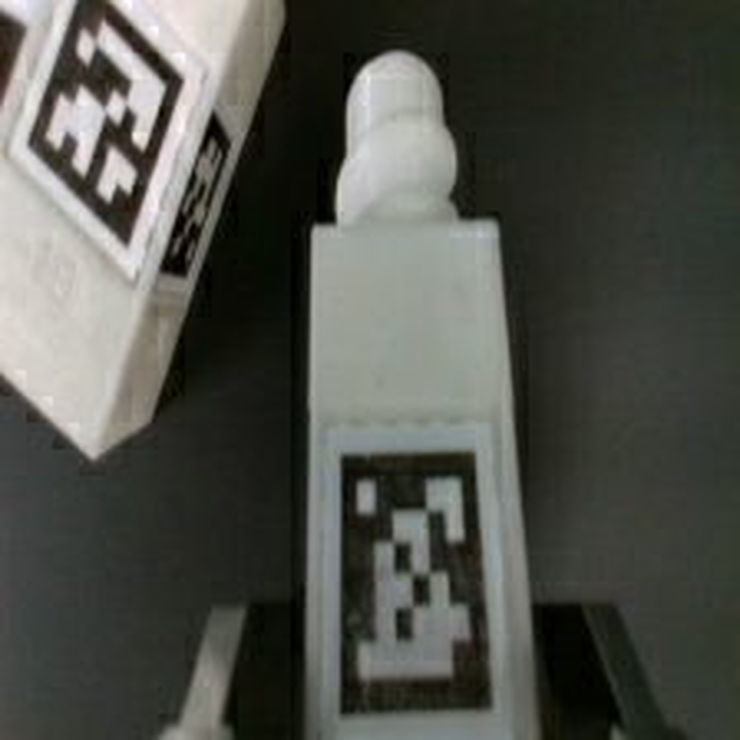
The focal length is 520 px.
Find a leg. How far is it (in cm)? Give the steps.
Position in the image: (404, 431)
Edges: (308, 396), (510, 396)
Apparent size = 510 − 308 = 202 px
True size ≈ 2.9 cm
Depth = focal length × true size / apparent size = 520 × 2.9 / 202 = 7.5 cm
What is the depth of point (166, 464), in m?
0.12
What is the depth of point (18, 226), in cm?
9.1
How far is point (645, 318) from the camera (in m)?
0.13
